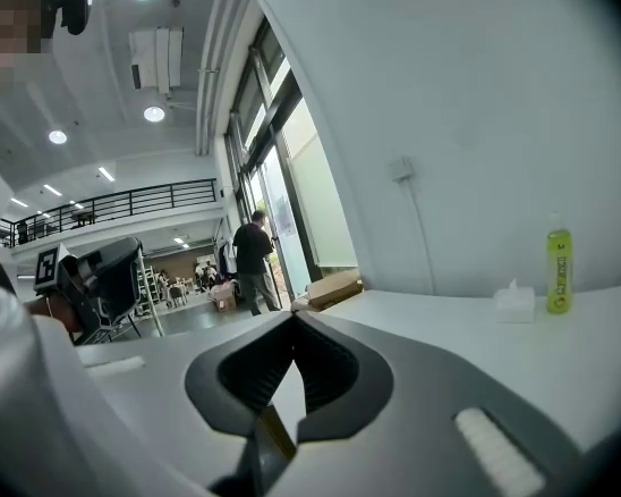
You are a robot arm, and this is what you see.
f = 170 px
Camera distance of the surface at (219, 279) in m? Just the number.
4.01
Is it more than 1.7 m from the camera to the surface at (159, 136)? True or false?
true
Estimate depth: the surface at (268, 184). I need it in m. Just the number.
2.39
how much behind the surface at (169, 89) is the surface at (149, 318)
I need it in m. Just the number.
1.55
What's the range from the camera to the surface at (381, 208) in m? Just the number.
0.77
